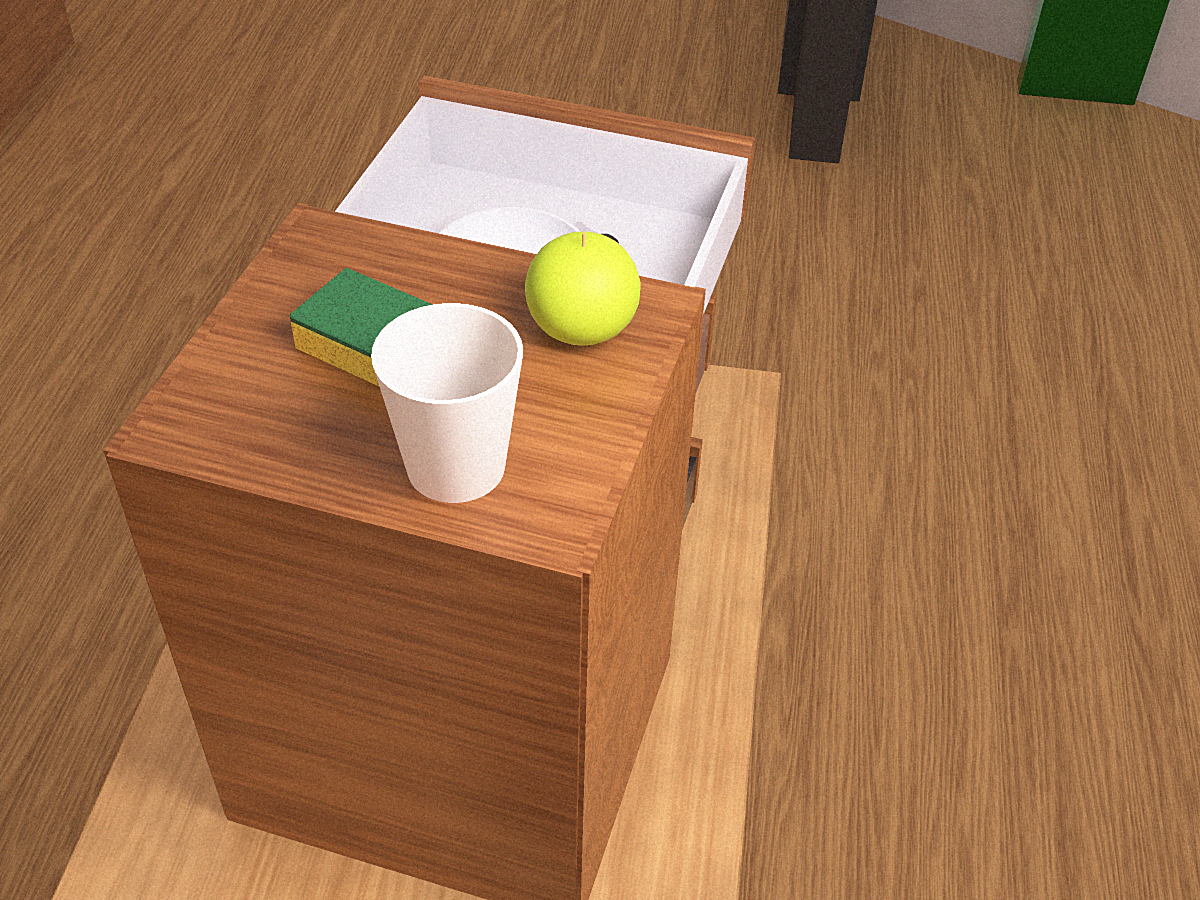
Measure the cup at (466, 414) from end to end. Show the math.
Real span ≈ 12.0 cm
Edges: (432, 305), (490, 490)
Apparent span = sqrt((490 - 432)^2 + (490 - 305)^2) = 194 px
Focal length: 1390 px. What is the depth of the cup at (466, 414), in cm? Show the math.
Depth = focal length * real span / apparent span = 1390 * 12.0 / 194 = 86.0 cm
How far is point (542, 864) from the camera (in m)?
1.098
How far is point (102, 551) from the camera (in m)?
2.405
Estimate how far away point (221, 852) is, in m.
1.197
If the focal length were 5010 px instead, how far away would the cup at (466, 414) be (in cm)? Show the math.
Depth = focal length * real span / apparent span = 5010 * 12.0 / 194 = 309.9 cm
